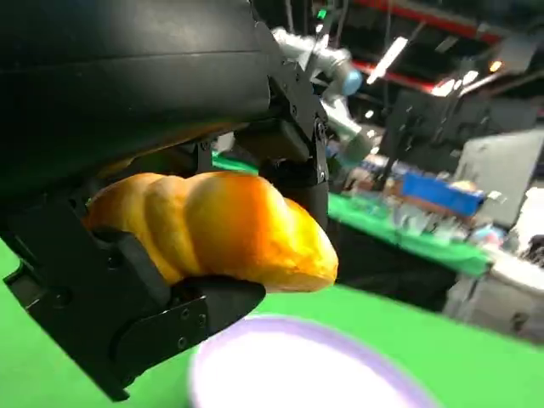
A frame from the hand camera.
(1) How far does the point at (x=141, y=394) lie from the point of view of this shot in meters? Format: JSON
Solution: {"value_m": 0.23}
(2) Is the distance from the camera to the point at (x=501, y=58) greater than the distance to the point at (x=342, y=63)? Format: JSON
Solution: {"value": true}
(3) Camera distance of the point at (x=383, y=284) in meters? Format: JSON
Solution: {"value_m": 0.95}
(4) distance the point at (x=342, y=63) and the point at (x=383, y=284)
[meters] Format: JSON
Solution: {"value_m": 1.27}
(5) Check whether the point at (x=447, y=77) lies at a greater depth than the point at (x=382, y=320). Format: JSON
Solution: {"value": true}
